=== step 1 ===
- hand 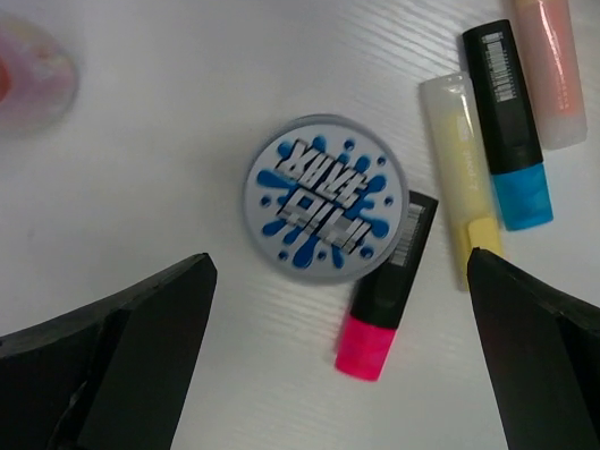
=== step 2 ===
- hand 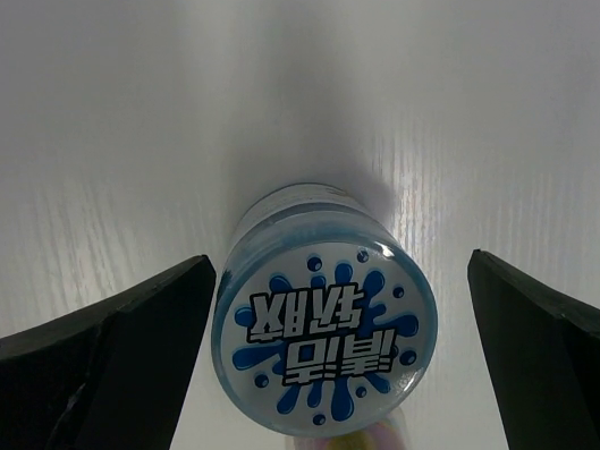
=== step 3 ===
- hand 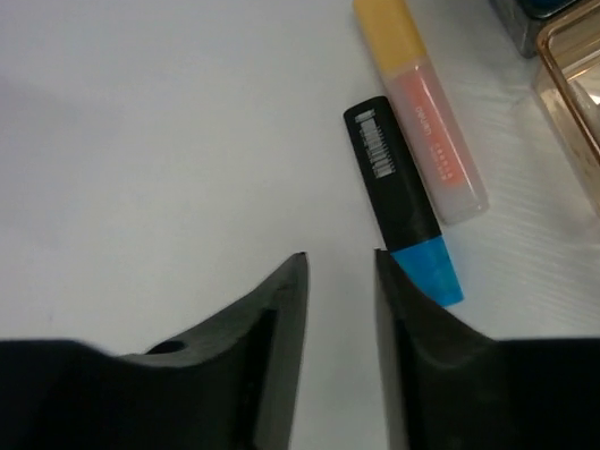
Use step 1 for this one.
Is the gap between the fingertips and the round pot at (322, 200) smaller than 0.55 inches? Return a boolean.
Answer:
false
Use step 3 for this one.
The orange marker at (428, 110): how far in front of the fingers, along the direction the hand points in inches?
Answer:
3.2
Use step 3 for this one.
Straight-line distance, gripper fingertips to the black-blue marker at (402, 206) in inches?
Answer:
2.7
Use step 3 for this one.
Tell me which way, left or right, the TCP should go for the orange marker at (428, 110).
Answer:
right
